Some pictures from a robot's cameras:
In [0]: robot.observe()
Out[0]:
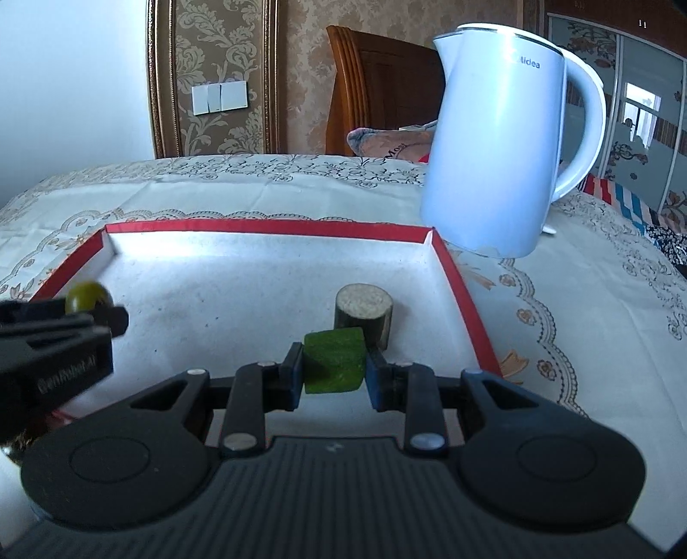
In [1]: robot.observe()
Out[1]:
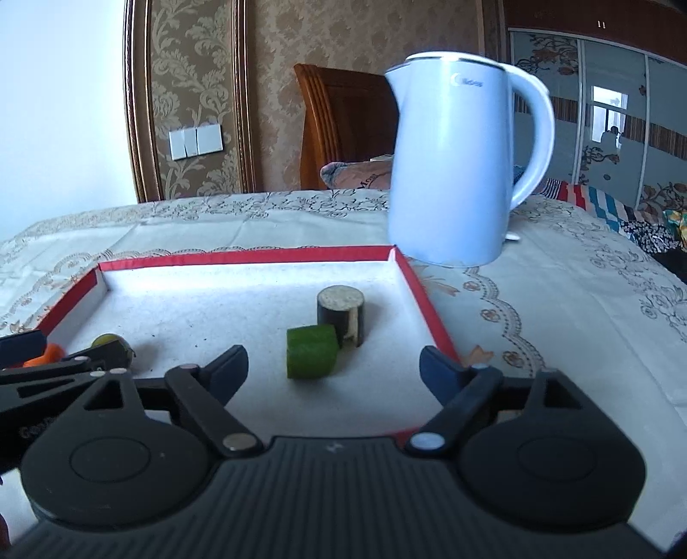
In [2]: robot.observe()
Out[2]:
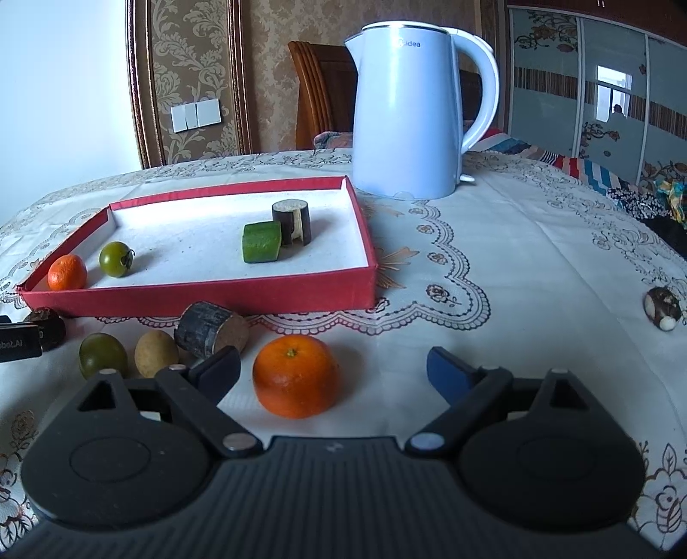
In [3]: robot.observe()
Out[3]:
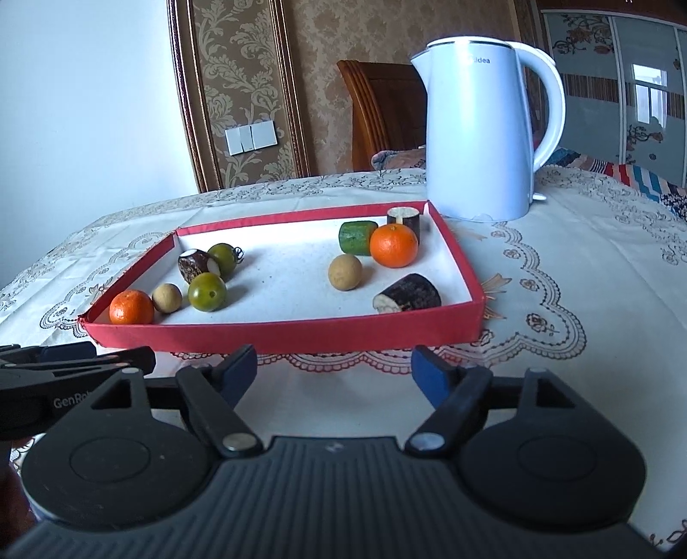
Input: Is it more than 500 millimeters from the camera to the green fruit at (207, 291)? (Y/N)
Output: N.
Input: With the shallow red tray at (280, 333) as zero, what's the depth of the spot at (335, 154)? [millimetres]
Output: 1079 millimeters.
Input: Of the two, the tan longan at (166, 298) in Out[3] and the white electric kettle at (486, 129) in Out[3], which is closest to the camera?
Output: The tan longan.
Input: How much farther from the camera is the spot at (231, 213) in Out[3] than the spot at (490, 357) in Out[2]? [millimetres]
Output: 355 millimeters.
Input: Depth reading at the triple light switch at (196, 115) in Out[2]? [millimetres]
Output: 935 millimeters.
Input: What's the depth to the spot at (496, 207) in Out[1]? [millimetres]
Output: 327 millimeters.
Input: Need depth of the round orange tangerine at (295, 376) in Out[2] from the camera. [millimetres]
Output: 135 millimeters.
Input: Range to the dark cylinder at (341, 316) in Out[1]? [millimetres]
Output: 212 millimeters.
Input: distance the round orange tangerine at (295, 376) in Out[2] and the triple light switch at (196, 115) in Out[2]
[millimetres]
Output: 1087 millimeters.
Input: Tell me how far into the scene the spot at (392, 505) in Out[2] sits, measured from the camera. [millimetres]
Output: 40 millimeters.
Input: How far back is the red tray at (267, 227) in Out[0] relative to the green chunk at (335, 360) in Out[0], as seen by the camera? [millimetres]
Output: 139 millimeters.
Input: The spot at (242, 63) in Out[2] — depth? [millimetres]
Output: 960 millimeters.
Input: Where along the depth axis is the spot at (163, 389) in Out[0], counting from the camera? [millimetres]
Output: 74 millimeters.
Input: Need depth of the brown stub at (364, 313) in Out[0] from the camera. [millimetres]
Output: 158 millimeters.
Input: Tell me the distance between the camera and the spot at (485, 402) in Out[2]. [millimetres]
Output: 68 millimeters.
